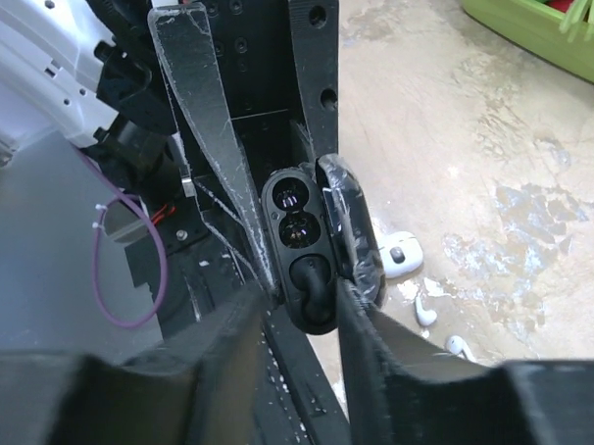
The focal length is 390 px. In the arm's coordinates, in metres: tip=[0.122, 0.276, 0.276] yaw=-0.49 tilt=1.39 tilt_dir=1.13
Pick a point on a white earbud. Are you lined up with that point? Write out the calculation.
White earbud: at (425, 318)
Going straight down, the gripper lands at: (298, 287)
Error right in the picture: about 0.064 m
Error up in the picture: about 0.059 m, after correcting for the viewing angle (in raw pixels, the point is below the landing spot)
Picture right, in the arm's axes = (cos(yaw), sin(yaw)) = (cos(-0.49), sin(-0.49)) = (0.882, -0.471)
Picture up, in the arm's axes = (-sin(yaw), cos(yaw)) = (0.471, 0.882)
Move = error right * picture right + error up * picture up = 0.064 * (0.882, -0.471) + 0.059 * (0.471, 0.882) = (0.084, 0.022) m
New position = tip + move = (0.122, 0.276) + (0.084, 0.022) = (0.206, 0.298) m
Length of the move = sqrt(0.084^2 + 0.022^2) = 0.087 m
Lined up (within 0.02 m)? 0.087 >= 0.02, so no
